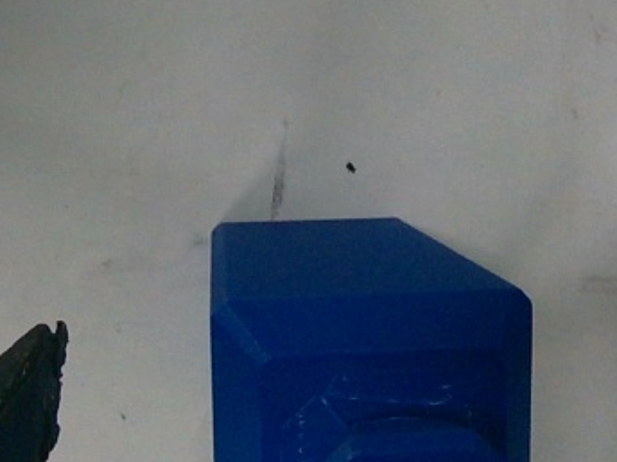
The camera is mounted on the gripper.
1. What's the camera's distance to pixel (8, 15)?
147 mm
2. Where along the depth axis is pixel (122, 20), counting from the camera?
152 mm
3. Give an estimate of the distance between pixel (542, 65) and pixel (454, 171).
33 mm
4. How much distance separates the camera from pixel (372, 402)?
92 mm
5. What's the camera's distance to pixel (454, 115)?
168 mm
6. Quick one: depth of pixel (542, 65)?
170 mm
